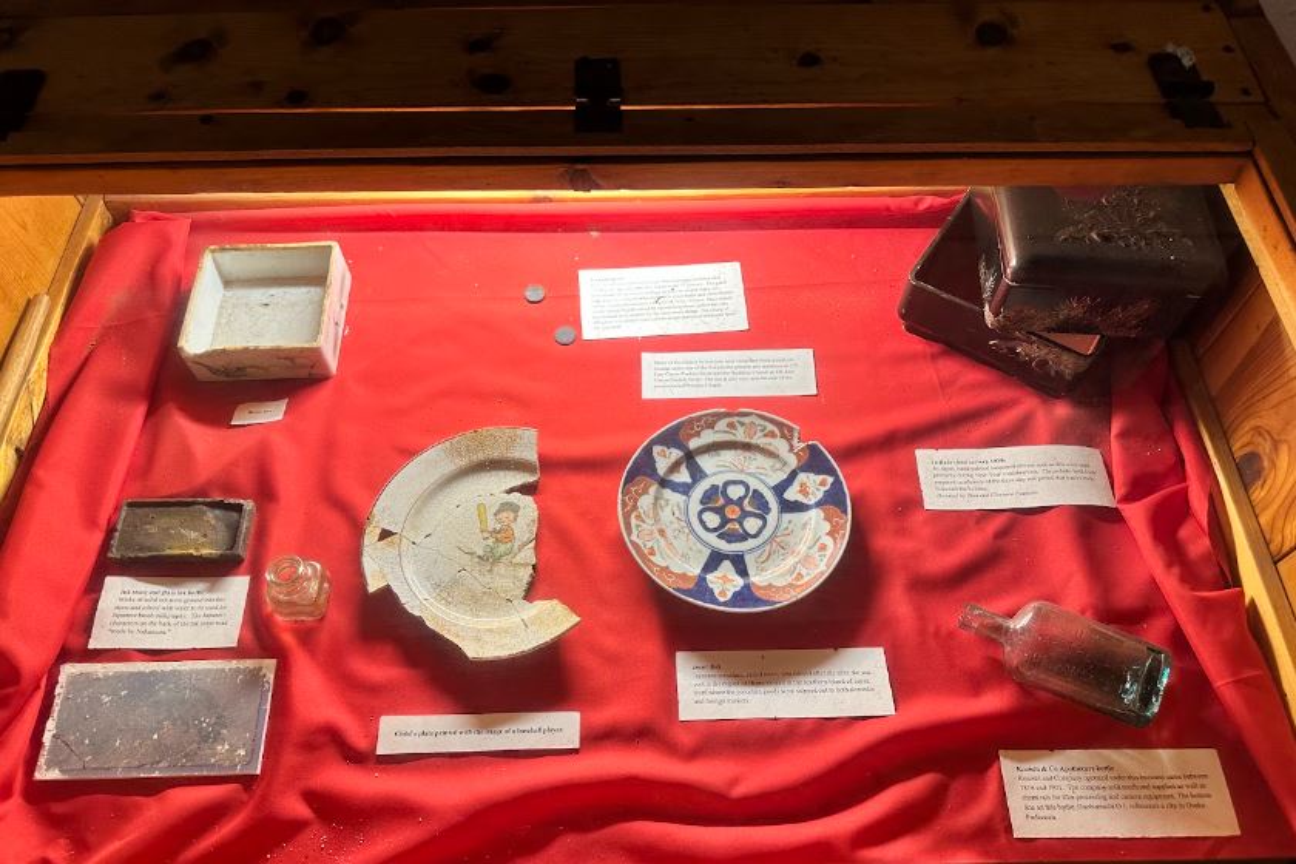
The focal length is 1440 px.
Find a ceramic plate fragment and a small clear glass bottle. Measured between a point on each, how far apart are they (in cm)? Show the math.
Ceramic plate fragment: at (466, 545), depth: about 119.2 cm
Small clear glass bottle: at (1077, 659), depth: about 112.4 cm
Difference across the image: about 49.3 cm
Depth difference = 119.2 - 112.4 = 6.8 cm
Distance = sqrt(difference across the image^2 + depth difference^2) = sqrt(49.3^2 + 6.8^2) = 49.8 cm
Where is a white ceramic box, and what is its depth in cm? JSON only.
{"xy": [266, 312], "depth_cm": 133.7}
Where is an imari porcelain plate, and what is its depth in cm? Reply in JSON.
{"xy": [733, 509], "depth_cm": 120.8}
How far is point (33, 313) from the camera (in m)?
1.281
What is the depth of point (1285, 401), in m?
1.130
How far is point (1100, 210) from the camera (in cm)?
111.3
